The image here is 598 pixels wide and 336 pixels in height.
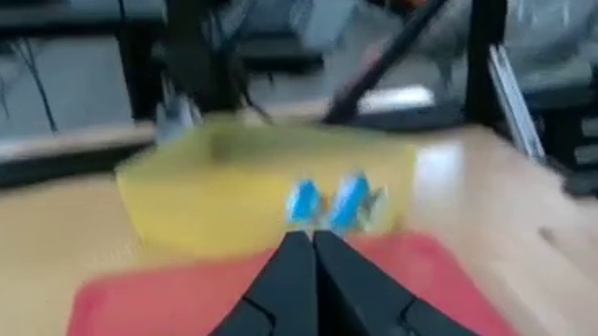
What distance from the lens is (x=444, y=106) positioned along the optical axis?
81.6cm

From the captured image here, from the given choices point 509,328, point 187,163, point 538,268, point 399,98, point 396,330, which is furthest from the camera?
point 399,98

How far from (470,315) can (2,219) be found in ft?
1.64

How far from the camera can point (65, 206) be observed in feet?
1.95

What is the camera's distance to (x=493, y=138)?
2.419 feet

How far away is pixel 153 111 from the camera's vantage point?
98.1cm

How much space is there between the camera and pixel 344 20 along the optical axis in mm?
1194

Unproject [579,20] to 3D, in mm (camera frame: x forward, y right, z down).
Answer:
(1410, 726, -385)

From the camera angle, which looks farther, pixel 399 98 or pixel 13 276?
pixel 399 98

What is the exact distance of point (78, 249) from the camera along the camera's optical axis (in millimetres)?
515

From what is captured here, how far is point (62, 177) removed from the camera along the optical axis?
0.66 meters

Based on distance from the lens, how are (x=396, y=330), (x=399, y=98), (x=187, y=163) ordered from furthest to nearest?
(x=399, y=98)
(x=187, y=163)
(x=396, y=330)

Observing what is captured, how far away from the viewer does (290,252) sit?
94 millimetres

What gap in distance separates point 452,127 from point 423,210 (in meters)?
0.24

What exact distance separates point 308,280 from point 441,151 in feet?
2.13

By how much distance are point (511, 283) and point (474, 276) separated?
0.03 m

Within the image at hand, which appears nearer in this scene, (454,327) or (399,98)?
(454,327)

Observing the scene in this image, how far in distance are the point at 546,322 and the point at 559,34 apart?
49.27 inches

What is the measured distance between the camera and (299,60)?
1.02m

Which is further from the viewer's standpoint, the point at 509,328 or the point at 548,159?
the point at 548,159

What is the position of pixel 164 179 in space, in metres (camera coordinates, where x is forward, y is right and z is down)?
(0.577, -0.151, 0.013)

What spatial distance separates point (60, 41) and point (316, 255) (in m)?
1.21

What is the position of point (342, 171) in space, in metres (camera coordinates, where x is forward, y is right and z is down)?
(0.601, 0.048, 0.003)
